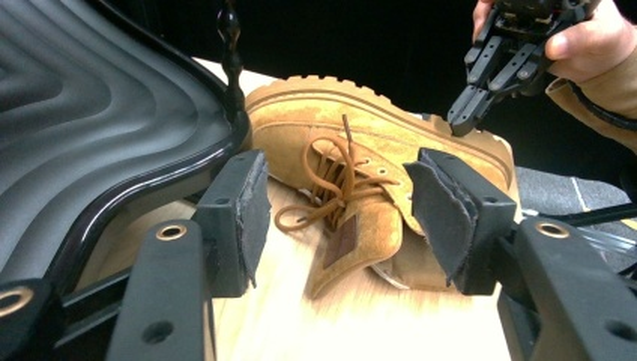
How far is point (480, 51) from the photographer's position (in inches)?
11.89

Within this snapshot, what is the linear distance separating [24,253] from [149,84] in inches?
5.53

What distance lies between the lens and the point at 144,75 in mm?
247

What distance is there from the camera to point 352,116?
0.291m

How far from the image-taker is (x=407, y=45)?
102.9cm

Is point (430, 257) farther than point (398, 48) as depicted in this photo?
No

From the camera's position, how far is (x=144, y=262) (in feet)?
0.210

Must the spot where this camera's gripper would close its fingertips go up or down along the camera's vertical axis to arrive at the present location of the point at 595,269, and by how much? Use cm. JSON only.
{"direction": "down", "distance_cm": 2.1}

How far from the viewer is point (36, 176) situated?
0.179 metres

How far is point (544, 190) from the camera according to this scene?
4.452 feet

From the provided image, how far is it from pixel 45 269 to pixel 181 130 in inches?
4.86

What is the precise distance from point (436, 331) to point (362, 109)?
0.197 m

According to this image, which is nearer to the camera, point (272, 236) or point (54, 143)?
point (54, 143)

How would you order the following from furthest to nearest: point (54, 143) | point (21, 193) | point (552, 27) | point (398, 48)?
1. point (398, 48)
2. point (552, 27)
3. point (54, 143)
4. point (21, 193)

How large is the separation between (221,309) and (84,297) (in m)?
0.203

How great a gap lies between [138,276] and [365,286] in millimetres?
243

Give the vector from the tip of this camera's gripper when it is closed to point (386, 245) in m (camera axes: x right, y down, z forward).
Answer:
(0.040, 0.048, 0.108)

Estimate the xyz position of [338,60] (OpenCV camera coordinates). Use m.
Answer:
(0.071, -0.425, 1.157)

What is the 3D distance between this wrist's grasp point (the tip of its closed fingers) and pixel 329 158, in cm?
17.0

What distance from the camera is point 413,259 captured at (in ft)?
0.919

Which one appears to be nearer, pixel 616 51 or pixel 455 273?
pixel 455 273

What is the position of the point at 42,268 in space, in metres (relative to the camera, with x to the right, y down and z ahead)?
(-0.129, 0.041, 0.151)

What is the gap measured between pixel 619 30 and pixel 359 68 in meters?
0.918

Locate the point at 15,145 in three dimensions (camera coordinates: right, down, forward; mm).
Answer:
(-170, -20, 182)

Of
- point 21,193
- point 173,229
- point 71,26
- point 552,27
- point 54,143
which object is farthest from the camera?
point 552,27

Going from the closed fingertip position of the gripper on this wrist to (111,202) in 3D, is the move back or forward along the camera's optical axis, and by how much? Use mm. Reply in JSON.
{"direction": "forward", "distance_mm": 72}

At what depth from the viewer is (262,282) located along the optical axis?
0.896 ft
